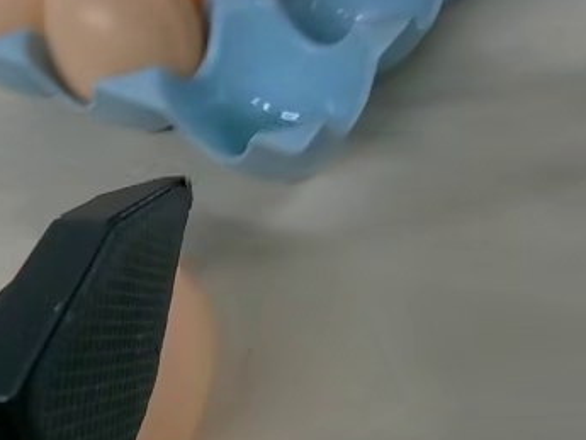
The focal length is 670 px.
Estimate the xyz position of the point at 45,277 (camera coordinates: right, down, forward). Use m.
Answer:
(-0.025, 0.006, 0.071)

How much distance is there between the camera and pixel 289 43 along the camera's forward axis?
7.18 inches

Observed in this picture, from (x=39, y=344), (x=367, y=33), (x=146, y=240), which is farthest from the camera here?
(x=367, y=33)

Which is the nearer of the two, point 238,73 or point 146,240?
point 146,240

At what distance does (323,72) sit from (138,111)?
0.049 m

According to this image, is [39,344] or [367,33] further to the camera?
[367,33]

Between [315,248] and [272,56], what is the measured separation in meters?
0.054

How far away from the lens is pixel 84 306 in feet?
0.228

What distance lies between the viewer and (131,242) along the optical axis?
0.081m

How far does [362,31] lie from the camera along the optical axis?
0.569 ft

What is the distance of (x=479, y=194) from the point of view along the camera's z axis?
0.177m

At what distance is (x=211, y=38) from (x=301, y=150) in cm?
5.5

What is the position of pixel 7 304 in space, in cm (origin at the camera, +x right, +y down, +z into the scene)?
(-2.7, 0.8, 6.9)

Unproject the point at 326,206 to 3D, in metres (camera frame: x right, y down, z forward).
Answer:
(0.010, -0.004, 0.185)

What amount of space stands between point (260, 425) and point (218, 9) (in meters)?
0.109

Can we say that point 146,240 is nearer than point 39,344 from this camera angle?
No

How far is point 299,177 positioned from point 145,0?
0.064 m

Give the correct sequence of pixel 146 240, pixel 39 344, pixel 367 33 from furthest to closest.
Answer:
1. pixel 367 33
2. pixel 146 240
3. pixel 39 344

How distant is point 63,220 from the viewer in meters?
0.080

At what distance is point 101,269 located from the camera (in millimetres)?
73

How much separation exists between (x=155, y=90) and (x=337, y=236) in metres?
0.058

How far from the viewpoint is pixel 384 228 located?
176mm

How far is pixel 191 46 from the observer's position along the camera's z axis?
0.183 metres
